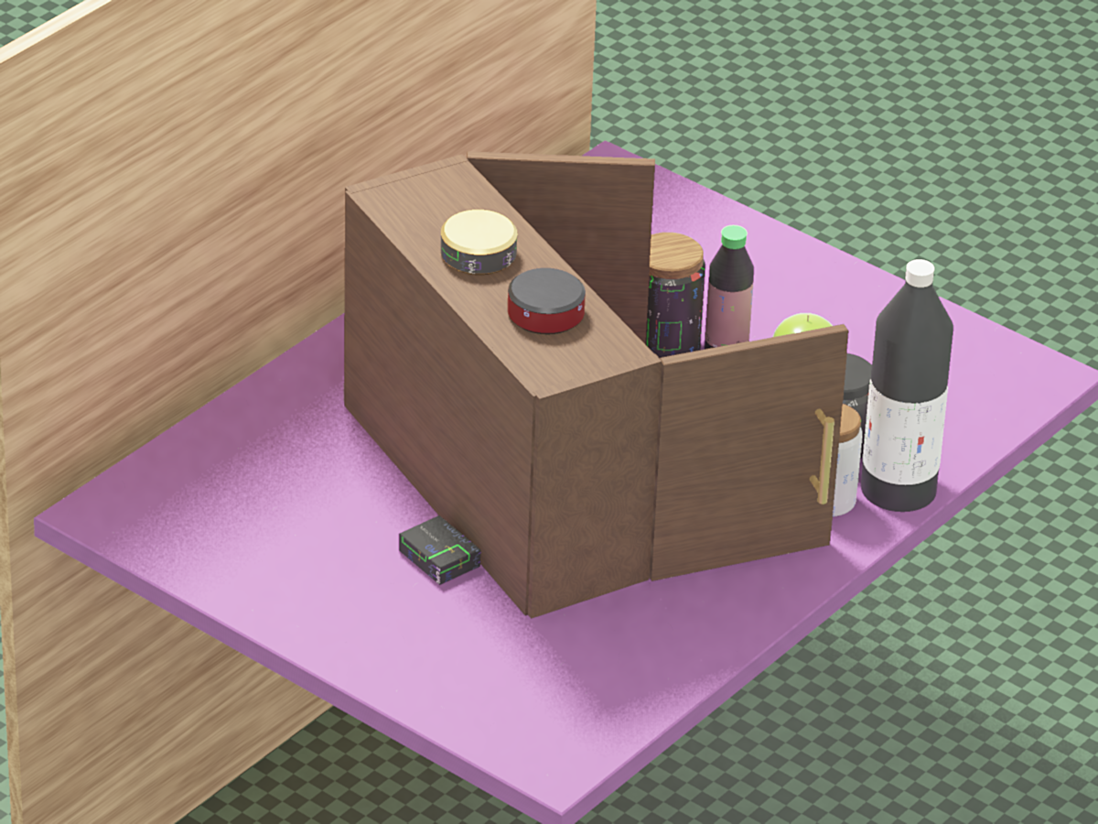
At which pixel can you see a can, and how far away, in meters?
(546, 300), 4.965 meters

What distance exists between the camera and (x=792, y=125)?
708.2 cm

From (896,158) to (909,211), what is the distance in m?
0.145

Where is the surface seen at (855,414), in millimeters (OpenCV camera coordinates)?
(348, 3, 5181)

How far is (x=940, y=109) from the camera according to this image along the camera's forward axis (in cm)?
713.3

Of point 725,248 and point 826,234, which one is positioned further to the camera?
point 826,234

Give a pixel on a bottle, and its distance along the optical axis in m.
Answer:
[908, 395], 5.138 m

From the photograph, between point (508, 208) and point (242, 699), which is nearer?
point (508, 208)

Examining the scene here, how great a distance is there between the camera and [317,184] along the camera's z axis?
541.9cm

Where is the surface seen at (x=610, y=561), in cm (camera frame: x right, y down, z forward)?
(6.9, 16.6, 507.4)

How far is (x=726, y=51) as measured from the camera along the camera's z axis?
7.249 metres

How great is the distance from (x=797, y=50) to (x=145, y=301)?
2.242 metres

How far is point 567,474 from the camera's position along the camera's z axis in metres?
4.964

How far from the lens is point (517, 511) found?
5003 millimetres

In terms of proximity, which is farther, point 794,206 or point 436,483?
point 794,206

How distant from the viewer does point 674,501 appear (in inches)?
199.10

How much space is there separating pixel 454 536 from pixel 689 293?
46.4 cm

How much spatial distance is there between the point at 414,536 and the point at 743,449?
38.8 centimetres

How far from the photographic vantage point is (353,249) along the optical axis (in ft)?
17.094
